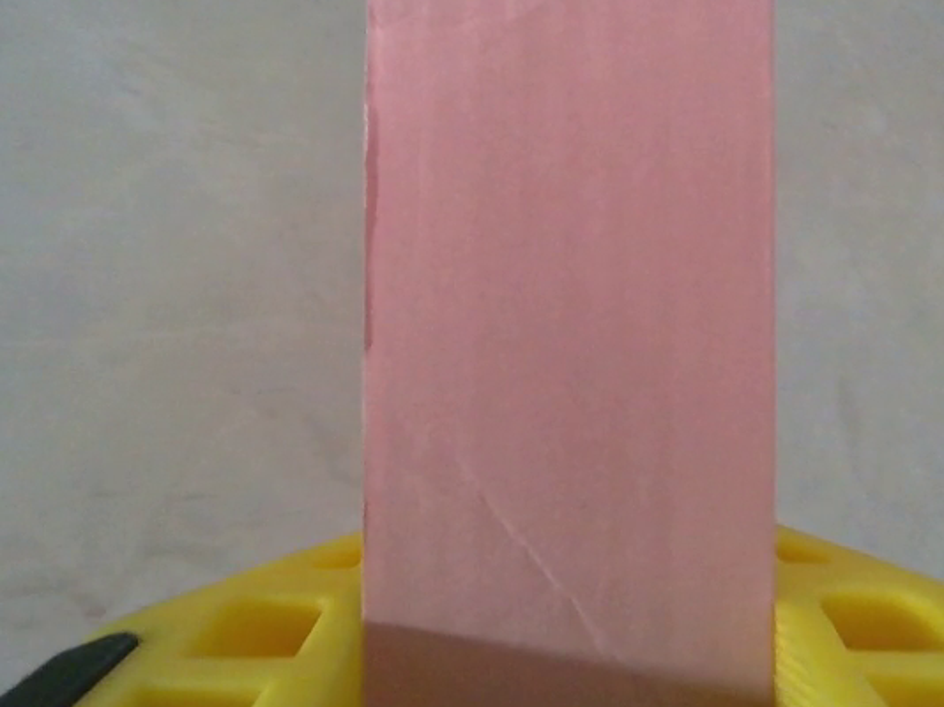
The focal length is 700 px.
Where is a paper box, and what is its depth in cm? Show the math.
Pixel: (566, 260)
Edges: (366, 295), (773, 295)
Span in pixels = 773 − 366 = 407 px
Real span ≈ 3.9 cm
Depth = focal length × real span / span in pixels = 700 × 3.9 / 407 = 6.7 cm
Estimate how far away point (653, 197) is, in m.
0.07
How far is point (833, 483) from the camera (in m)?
0.27
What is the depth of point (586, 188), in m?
0.07
